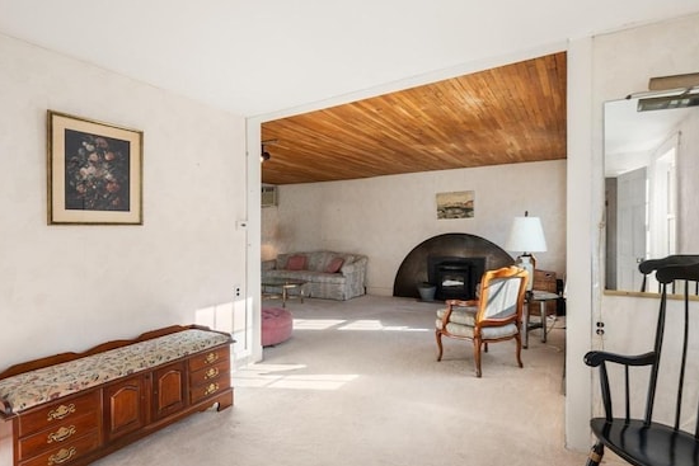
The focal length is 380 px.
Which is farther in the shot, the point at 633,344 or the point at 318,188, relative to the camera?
the point at 318,188

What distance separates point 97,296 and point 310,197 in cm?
624

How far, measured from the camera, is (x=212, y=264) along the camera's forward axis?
3.31 m

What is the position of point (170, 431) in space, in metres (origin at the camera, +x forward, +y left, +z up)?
(2.44, 1.13, -1.26)

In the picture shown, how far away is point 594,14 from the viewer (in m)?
1.88

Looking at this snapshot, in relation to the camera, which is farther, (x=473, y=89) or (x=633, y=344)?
(x=473, y=89)

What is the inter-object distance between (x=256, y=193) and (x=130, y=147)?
4.03ft

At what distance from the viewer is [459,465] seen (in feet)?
6.51

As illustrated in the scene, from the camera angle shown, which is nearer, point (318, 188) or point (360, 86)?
point (360, 86)

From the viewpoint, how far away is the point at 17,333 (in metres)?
2.17

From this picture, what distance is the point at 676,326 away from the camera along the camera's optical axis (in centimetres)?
188

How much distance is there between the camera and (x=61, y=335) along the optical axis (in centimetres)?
235

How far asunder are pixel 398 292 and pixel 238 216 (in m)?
4.57

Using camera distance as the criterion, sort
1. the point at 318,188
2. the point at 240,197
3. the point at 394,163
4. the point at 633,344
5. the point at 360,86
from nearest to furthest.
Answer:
the point at 633,344, the point at 360,86, the point at 240,197, the point at 394,163, the point at 318,188

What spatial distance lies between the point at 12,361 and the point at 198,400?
1.03m

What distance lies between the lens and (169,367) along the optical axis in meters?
2.40

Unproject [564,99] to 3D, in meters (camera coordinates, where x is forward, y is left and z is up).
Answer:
(3.30, -1.91, 1.18)

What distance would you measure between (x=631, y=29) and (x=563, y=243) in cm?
474

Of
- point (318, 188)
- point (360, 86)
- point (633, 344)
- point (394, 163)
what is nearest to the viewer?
point (633, 344)

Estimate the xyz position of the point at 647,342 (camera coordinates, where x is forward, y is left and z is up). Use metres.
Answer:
(1.93, -1.57, -0.57)

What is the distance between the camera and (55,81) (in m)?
2.35

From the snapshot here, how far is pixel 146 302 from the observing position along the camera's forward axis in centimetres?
280

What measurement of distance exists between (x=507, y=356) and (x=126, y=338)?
336 centimetres
